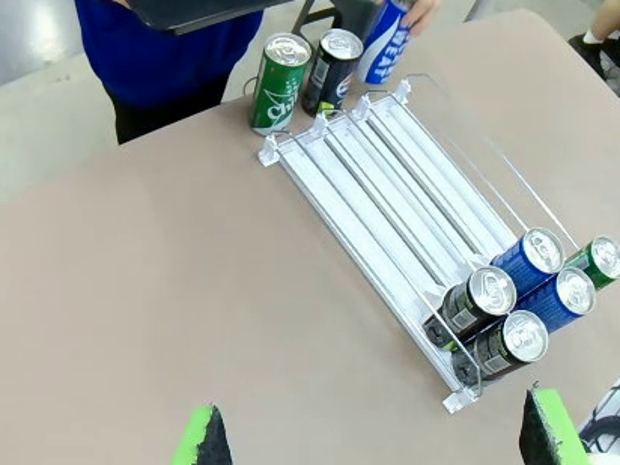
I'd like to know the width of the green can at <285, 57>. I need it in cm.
Approximately 4.6 cm
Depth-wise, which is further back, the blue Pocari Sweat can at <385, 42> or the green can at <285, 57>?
The blue Pocari Sweat can
